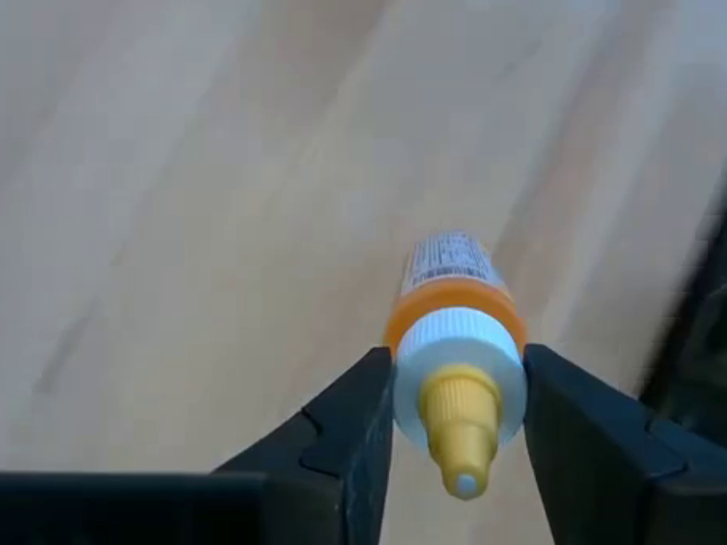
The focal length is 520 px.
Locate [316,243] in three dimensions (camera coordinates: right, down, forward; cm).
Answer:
(-1.9, -1.2, 21.9)

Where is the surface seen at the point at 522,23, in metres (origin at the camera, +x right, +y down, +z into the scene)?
(0.075, -0.117, 0.239)

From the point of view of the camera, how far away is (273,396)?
21.1 cm

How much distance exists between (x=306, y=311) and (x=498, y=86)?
0.134m

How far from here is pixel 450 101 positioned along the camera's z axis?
0.232 metres

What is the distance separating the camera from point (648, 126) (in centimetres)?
24.2

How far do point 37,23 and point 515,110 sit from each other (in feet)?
0.663

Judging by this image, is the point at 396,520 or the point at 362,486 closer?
the point at 362,486

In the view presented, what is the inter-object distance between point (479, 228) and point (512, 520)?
12.9 centimetres

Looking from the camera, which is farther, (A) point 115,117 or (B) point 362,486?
(A) point 115,117

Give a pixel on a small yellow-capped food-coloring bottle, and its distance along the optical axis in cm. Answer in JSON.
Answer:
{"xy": [455, 345], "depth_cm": 9.4}

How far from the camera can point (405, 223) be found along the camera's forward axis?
0.225m

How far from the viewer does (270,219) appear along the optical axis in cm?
21.8

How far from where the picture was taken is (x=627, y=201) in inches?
9.38

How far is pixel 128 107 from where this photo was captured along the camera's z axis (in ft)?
0.701

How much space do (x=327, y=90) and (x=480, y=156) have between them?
7.4 centimetres

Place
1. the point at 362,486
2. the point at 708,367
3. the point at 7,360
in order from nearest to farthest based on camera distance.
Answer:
the point at 362,486, the point at 7,360, the point at 708,367

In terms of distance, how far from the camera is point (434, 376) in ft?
0.309
